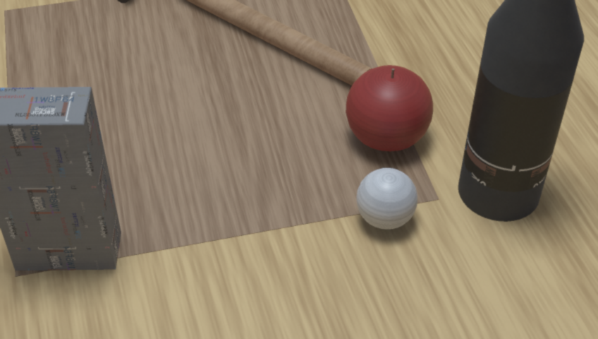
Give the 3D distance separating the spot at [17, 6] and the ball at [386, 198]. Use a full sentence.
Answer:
The vector from the spot at [17, 6] to the ball at [386, 198] has a length of 52.1 centimetres.
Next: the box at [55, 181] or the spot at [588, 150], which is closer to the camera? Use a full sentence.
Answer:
The box at [55, 181] and the spot at [588, 150] differ in depth, and the closer of them is the box at [55, 181].
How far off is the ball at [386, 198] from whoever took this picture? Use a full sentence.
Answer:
Along the camera's viewing axis, the ball at [386, 198] is 81.1 centimetres out.
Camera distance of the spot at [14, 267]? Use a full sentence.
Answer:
The z-distance from the camera to the spot at [14, 267] is 81.2 centimetres.
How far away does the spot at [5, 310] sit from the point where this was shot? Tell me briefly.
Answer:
The spot at [5, 310] sits 78.8 centimetres from the camera.
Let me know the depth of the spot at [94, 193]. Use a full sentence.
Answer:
Relative to the camera, the spot at [94, 193] sits at a depth of 74.6 centimetres.
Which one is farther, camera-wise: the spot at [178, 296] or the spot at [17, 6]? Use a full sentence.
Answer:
Of the spot at [178, 296] and the spot at [17, 6], the one with the larger depth is the spot at [17, 6].
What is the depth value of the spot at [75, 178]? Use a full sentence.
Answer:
The photo places the spot at [75, 178] at a depth of 73.3 centimetres.
